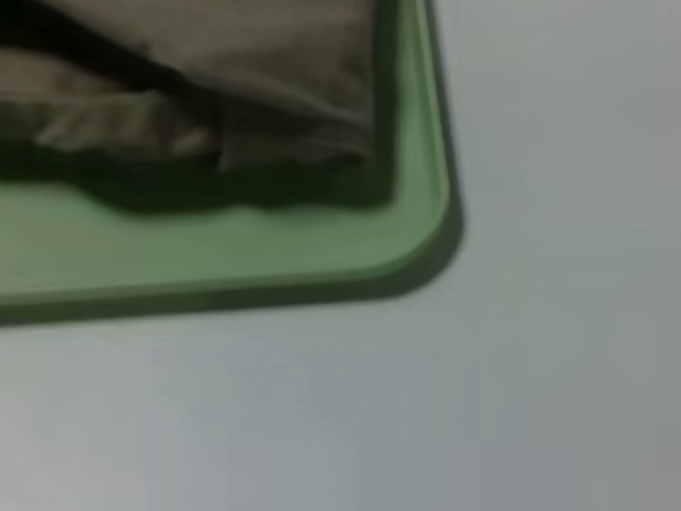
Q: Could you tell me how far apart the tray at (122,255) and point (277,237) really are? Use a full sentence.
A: From the tray at (122,255) to point (277,237) it is 2 inches.
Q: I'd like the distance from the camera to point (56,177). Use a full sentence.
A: The camera is separated from point (56,177) by 17 inches.
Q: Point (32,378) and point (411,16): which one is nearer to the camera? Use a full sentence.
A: Looking at point (32,378) and point (411,16), what sits nearer the lens is point (32,378).
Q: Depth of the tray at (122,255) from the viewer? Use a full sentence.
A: The distance between the lens and the tray at (122,255) is 16 inches.
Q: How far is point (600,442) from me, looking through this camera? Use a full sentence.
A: Point (600,442) lies at roughly 15 inches from the camera.
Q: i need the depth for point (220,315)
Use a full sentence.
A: Along the camera's viewing axis, point (220,315) is 16 inches out.
